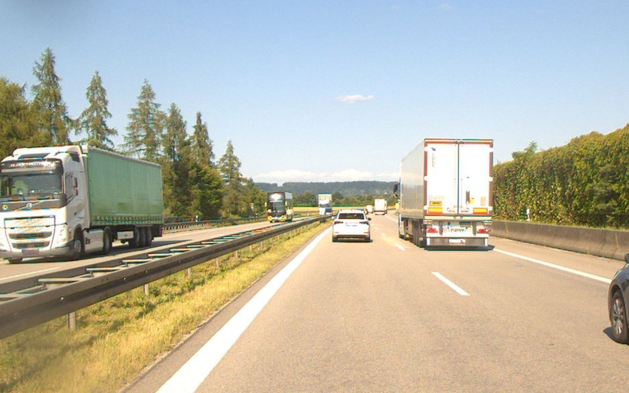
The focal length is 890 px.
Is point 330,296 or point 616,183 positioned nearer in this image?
point 330,296

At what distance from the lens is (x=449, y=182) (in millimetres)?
32655

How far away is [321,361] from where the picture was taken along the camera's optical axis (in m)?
8.94

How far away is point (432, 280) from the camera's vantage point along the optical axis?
19.0 m

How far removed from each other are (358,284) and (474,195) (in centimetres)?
1562

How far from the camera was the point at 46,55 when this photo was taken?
5940 centimetres

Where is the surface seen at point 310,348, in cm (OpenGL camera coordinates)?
(-4, -159, -981)

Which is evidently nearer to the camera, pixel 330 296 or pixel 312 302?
pixel 312 302

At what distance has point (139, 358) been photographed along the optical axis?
893cm

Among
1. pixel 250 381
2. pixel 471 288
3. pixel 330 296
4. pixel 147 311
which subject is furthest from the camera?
pixel 471 288

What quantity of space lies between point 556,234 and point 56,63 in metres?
36.6

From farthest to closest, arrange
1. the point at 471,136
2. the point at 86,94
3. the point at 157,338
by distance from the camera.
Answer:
the point at 86,94 → the point at 471,136 → the point at 157,338

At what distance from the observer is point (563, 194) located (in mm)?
42218

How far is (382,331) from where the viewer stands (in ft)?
36.5

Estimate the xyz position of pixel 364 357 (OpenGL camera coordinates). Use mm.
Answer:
(518, -1590, -9228)

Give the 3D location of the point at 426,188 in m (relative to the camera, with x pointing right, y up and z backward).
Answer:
(4.11, 0.28, -32.53)

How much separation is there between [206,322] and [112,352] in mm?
3244

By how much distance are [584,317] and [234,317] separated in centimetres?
495

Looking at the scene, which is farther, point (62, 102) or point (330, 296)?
point (62, 102)

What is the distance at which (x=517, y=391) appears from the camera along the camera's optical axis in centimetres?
745

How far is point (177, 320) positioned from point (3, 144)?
41402 mm

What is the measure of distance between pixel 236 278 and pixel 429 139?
15782 millimetres

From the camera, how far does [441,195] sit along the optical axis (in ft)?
108
